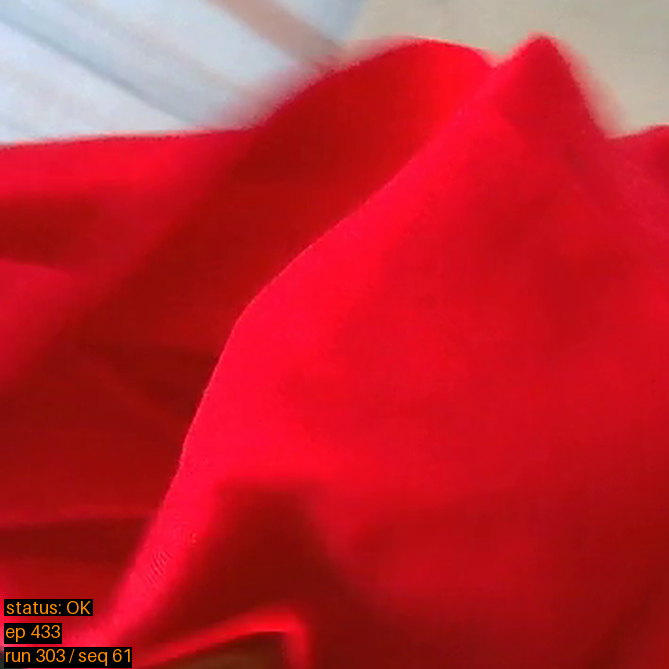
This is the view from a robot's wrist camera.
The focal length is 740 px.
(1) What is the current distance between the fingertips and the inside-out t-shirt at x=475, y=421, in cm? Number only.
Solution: 3.6
